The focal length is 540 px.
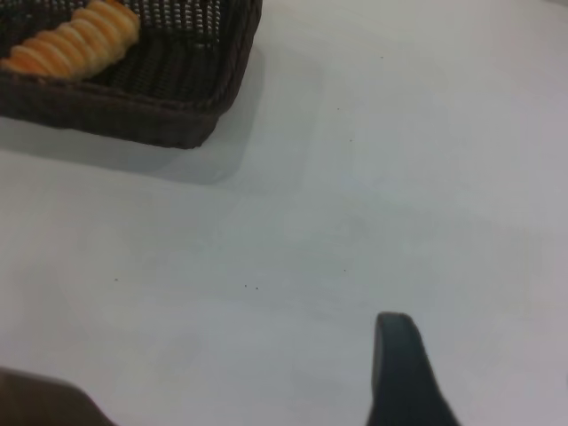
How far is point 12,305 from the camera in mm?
435

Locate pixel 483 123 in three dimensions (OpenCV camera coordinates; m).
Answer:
(0.216, -0.099, 0.575)

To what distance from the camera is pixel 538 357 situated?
444mm

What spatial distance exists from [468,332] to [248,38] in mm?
314

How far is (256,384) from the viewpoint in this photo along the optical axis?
0.416 meters

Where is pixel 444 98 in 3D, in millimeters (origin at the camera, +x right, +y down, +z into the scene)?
(179, -129, 590)

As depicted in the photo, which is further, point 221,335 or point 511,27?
point 511,27

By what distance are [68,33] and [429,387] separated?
1.700 feet

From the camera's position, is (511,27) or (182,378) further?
(511,27)

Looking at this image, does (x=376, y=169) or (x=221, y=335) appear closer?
(x=221, y=335)

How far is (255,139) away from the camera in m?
0.542

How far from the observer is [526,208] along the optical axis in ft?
1.710

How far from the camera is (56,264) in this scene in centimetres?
45.6

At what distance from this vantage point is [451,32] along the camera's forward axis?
2.128ft

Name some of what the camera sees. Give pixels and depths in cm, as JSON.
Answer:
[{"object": "bread", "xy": [72, 40], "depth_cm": 51.3}]

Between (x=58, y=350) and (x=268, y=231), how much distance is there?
0.196 meters

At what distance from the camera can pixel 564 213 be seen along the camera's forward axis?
52.1cm

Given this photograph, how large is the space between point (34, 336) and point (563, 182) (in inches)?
19.80
